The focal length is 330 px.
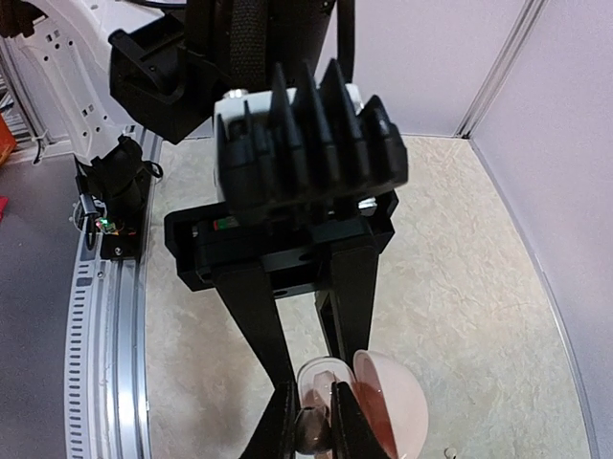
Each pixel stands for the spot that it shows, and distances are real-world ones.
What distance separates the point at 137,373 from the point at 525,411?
0.590 meters

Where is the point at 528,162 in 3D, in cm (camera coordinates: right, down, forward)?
(47.7, -14.3, 58.7)

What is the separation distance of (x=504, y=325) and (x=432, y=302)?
0.487 feet

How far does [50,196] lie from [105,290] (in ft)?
0.827

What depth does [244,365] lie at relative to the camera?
396 mm

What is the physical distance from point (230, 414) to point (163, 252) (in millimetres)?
256

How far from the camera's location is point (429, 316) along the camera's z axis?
18.46 inches

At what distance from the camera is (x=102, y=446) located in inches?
11.74

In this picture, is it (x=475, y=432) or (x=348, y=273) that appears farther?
(x=475, y=432)

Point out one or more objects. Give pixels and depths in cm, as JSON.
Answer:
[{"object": "grey-silver earbud", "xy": [311, 432], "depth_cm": 8.2}]

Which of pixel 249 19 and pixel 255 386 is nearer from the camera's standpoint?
pixel 249 19

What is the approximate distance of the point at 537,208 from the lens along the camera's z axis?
0.573 metres

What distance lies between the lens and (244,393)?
376 millimetres

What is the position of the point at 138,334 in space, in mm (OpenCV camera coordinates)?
(-233, 146, 392)

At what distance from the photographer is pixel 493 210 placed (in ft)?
2.019

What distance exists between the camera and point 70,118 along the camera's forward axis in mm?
299

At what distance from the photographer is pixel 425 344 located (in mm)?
443
